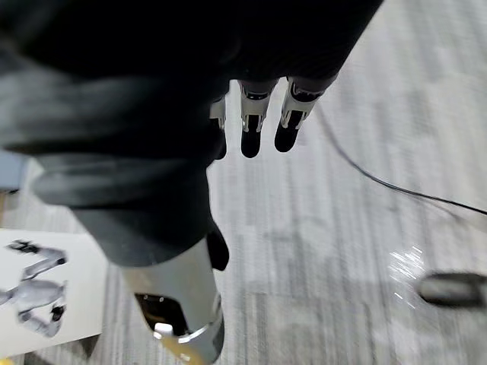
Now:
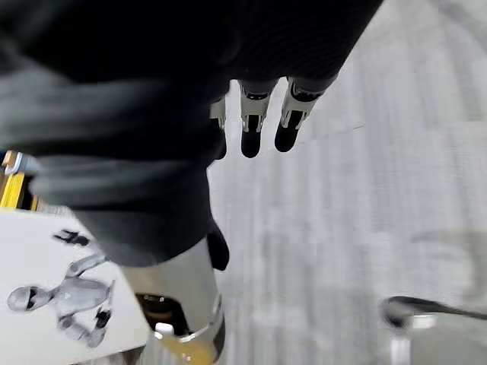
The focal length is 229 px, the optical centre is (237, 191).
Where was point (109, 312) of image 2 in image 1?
[62, 307]
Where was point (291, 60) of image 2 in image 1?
on the gripper
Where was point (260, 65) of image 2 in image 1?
on the gripper
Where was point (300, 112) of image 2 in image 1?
on the gripper
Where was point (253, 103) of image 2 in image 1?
on the gripper
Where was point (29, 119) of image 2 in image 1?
on the gripper
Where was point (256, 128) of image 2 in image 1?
on the gripper
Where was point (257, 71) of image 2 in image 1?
on the gripper
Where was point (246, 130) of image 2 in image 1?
on the gripper
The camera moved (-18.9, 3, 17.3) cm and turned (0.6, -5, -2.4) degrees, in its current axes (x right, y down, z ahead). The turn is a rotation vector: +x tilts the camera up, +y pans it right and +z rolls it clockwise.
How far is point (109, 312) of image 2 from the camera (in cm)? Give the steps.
Same point in image 1: (62, 307)
Lens distortion: small
Without the rotation = (62, 307) rotated by (-0.6, 5, 2.4) degrees = (87, 296)
Parallax in x = 87 - 109 = -22 px
Pixels from centre = 87 - 237 = -150 px
Depth = (focal length × move right - pixels from centre × move ahead) / parallax = (229 × (-18.9) - (-150) × 17.3) / (-22) = (-4328.1 - (-2595)) / (-22) = -1733.1 / (-22) = 78.8 cm
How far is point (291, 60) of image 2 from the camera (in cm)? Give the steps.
Same point in image 1: it moves with the camera, so can't triangulate
Depth ≈ 6.3 cm
